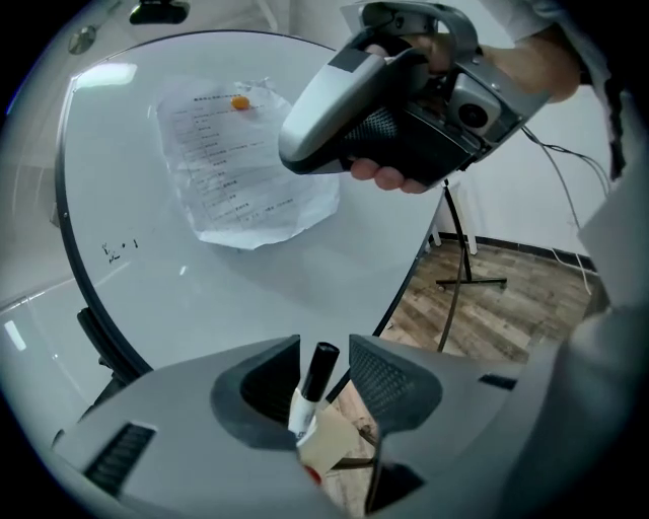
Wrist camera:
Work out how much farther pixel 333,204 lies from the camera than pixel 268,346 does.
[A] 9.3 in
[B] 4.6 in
B
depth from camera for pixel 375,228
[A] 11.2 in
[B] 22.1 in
A
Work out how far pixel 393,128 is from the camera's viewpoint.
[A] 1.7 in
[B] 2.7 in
B
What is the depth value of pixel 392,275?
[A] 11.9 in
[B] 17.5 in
A
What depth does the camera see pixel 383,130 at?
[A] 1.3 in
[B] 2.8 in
B
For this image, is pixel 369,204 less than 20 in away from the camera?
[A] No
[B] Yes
B
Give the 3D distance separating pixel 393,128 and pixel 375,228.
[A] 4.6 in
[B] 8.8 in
B
